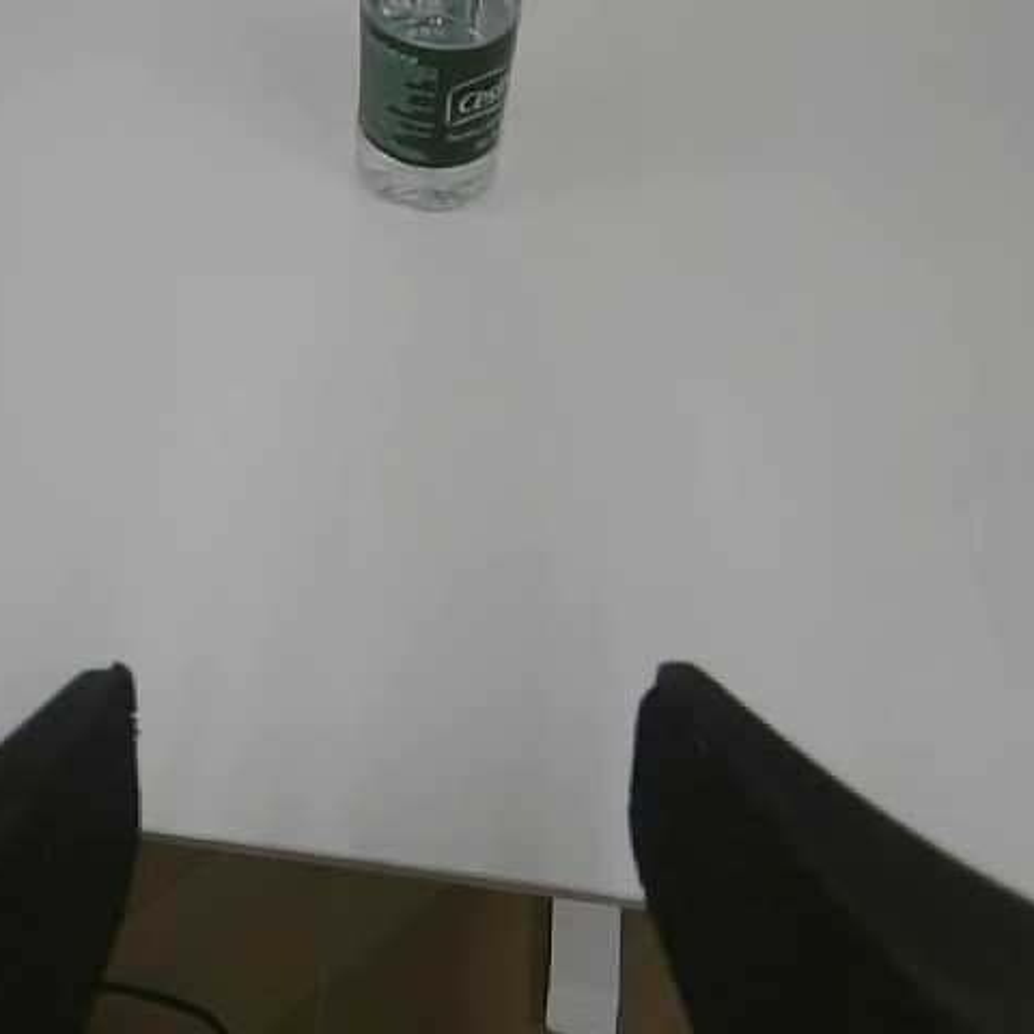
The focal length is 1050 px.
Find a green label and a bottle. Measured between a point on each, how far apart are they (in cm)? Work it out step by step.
Green label: pixel (429, 98), depth ≈ 38.4 cm
Bottle: pixel (438, 54), depth ≈ 36.8 cm
Difference in the image plane ≈ 1.0 cm
Depth difference = 38.4 - 36.8 = 1.6 cm
Distance = √(difference in the image plane² + depth difference²) = √(1.0² + 1.6²) = 1.9 cm
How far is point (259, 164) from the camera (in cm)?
44.4
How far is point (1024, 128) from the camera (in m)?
0.47
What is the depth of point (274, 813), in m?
0.32
